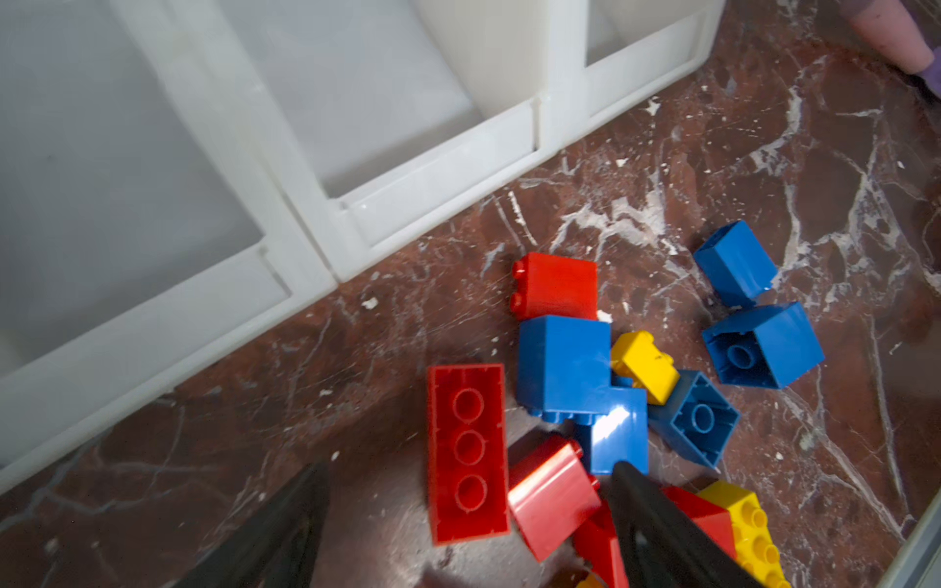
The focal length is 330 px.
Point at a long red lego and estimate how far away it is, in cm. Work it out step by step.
Location: (468, 453)
Edge pixels: (428, 456), (507, 453)
Apparent span = √((507 − 428)² + (456 − 453)²) = 79 px
Actual span ≈ 3.3 cm
Distance = focal length × actual span ÷ apparent span = 330 × 3.3 ÷ 79 = 13.8 cm
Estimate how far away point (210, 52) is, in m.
0.08
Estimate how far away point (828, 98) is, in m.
0.27
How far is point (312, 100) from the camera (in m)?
0.16
